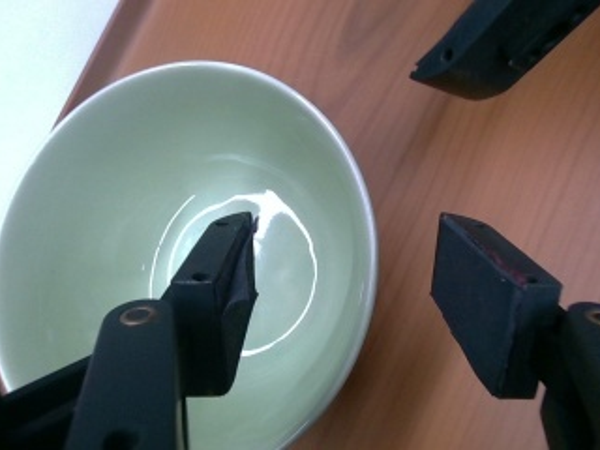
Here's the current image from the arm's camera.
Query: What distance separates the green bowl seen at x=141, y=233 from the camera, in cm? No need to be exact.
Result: It's roughly 17 cm from the lens.
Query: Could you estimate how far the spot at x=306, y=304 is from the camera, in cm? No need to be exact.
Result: 16 cm from the camera.
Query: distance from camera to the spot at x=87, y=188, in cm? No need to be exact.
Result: It's roughly 15 cm from the lens.
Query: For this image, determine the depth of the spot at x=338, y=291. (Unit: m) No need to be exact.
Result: It's roughly 0.15 m from the lens.
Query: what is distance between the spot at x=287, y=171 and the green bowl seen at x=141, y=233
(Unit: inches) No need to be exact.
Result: Straight line: 3 in.
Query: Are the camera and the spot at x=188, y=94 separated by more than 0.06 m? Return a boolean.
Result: true
